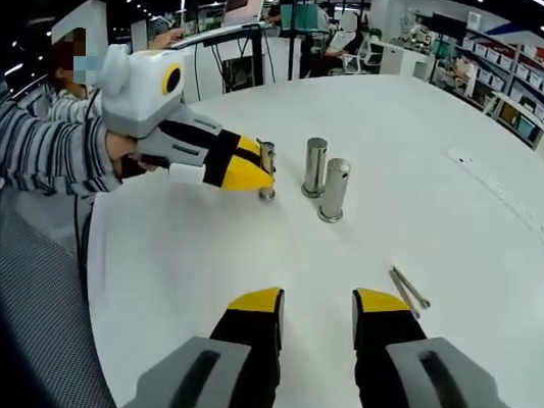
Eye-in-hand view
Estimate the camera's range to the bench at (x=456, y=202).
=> 21.0 cm
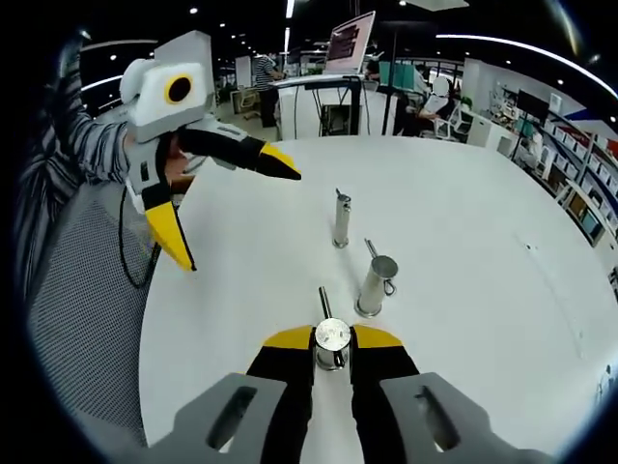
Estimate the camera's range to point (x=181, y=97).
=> 10.9 cm
